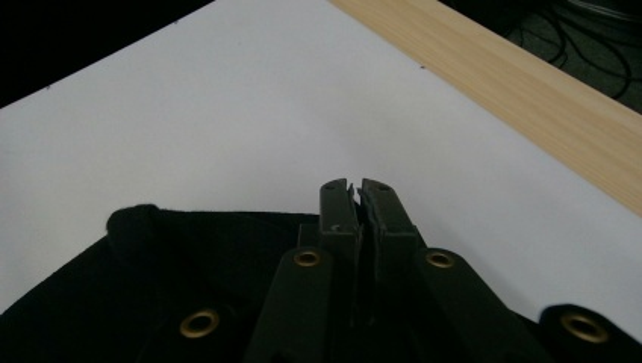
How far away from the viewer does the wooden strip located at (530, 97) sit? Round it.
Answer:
0.26 m
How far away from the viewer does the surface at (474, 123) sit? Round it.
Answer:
0.22 m
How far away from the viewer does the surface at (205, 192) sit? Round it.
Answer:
0.22 m
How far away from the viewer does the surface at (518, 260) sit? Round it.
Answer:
0.18 m
